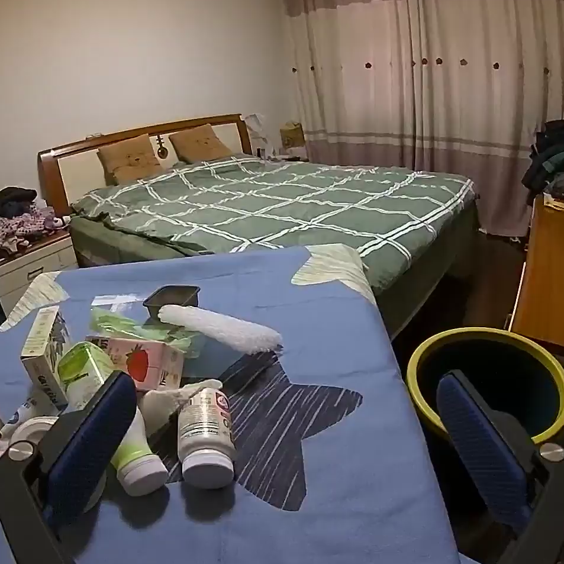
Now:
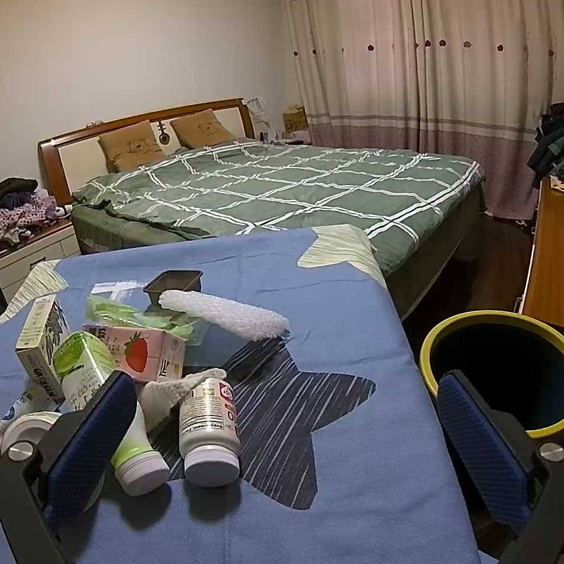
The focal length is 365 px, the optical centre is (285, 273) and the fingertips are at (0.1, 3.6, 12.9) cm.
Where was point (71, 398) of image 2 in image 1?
[75, 404]
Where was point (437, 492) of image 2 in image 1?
[420, 497]
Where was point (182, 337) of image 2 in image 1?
[181, 350]
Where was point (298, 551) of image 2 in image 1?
[289, 549]
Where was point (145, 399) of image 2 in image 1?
[146, 406]
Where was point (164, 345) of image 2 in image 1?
[164, 357]
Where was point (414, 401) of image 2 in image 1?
[400, 413]
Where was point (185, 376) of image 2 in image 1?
[183, 386]
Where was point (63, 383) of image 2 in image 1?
[67, 390]
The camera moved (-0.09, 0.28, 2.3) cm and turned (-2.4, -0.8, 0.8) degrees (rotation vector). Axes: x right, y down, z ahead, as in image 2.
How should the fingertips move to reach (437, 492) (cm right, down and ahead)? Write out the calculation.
In image 1: (420, 497)
Lens distortion: large, but it mostly cancels out here
Corrected for the turn = (420, 497) rotated by (2.4, 0.8, -0.8) degrees = (425, 476)
Shift in y = 476 - 492 = -16 px
Pixels from centre = 476 - 273 = 203 px
Depth = (focal length · move down - pixels from centre · move ahead) / shift = (365 · 0.28 - 203 · 2.3) / (-16) = (102.2 - 466.9) / (-16) = -364.7 / (-16) = 22.8 cm
Right of the camera ≈ 11.9 cm
Down from the camera ≈ 17.0 cm
From the fingertips = (right, down, depth) - fingertips = (11.9, 17.0, 22.8) - (0.1, 3.6, 12.9) = (11.8, 13.4, 9.9) cm
Between the fingers? no
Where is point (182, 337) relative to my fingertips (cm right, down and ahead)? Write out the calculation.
In image 1: (181, 350)
Lens distortion: small
Corrected for the turn = (181, 350) rotated by (2.4, 0.8, -0.8) degrees = (188, 335)
Shift in x = 188 - 182 = 6 px, too small to triangulate
Depth by eye ≈ 37.2 cm
Right of the camera ≈ -10.9 cm
Down from the camera ≈ 6.8 cm
From the fingertips = (right, down, depth) - fingertips = (-10.9, 6.8, 37.2) - (0.1, 3.6, 12.9) = (-11.0, 3.2, 24.3) cm
Between the fingers? no
